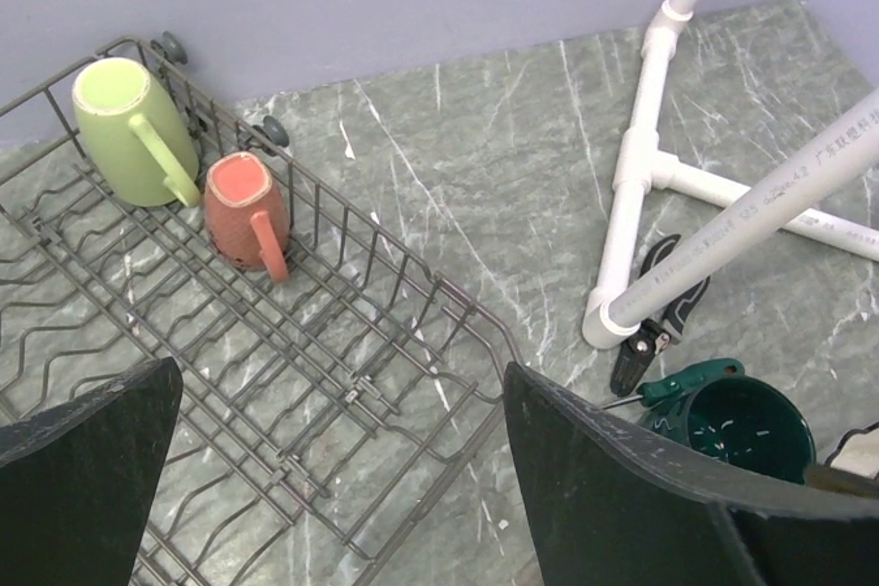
Tell me if the pale green mug at [136, 141] is wider than 0.1 meters. Answer: nope
Can you see whether the white plastic pipe at [680, 177] or the dark teal glossy mug at [735, 421] is farther from the camera? Answer: the white plastic pipe
